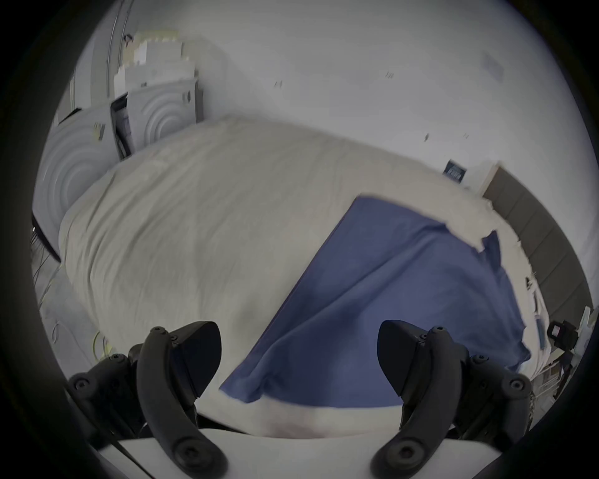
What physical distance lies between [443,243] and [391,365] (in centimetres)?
40.0

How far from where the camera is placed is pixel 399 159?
0.788 meters

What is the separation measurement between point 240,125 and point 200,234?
0.817m

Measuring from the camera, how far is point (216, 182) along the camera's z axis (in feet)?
1.223

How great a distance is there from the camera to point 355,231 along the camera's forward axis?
0.323 m

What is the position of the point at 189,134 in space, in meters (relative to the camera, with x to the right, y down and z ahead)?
(-0.536, -0.512, 0.651)

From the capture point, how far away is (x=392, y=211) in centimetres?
38.6

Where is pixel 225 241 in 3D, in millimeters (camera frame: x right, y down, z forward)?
(-120, 2, 268)

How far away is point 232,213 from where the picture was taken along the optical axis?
311 millimetres

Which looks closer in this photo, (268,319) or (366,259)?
(268,319)

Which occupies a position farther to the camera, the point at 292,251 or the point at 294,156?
the point at 294,156

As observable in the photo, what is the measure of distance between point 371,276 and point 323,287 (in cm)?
7.9

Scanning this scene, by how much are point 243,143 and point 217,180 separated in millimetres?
291

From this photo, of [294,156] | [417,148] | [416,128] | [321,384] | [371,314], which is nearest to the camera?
[321,384]

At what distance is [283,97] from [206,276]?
1165 millimetres

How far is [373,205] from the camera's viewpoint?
1.274ft

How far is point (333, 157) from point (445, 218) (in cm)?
43.5

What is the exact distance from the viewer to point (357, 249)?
29.2 centimetres

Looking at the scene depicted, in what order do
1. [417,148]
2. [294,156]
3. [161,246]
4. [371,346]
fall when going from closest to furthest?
[371,346] → [161,246] → [294,156] → [417,148]

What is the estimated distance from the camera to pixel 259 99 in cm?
91.6

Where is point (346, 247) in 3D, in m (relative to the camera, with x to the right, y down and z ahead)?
(0.079, 0.012, 0.293)

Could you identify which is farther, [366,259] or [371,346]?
[366,259]

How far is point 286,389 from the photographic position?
0.148 meters
